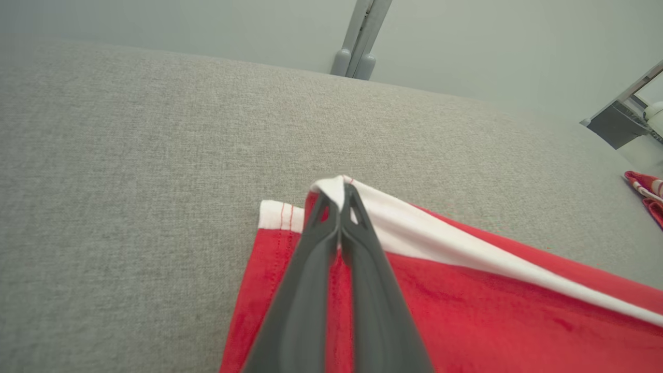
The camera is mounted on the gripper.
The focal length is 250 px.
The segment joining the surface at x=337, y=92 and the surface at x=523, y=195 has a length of 7.9 inches.
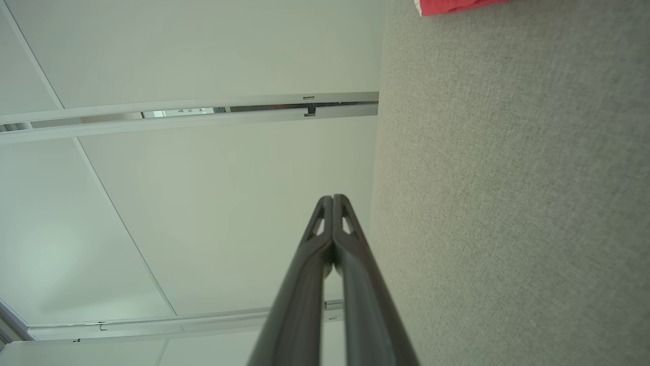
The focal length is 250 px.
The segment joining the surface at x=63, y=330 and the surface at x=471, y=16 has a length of 78.8 inches.
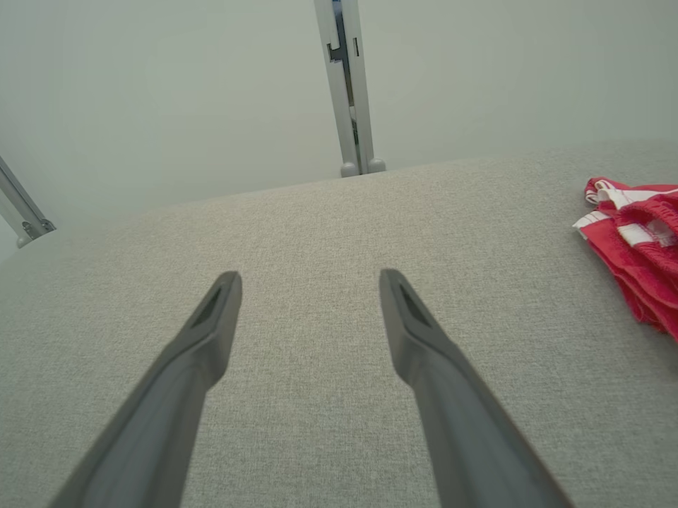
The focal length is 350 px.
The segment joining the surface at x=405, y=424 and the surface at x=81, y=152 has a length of 42.4 inches.
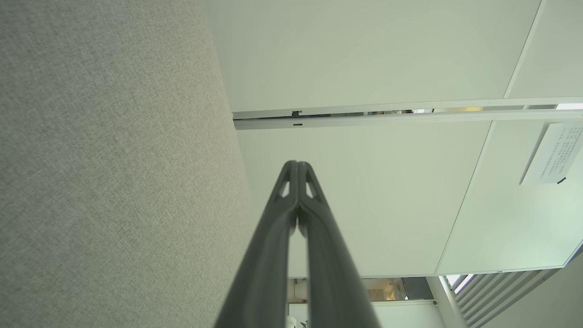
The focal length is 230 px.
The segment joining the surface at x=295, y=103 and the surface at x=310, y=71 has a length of 4.7 inches.
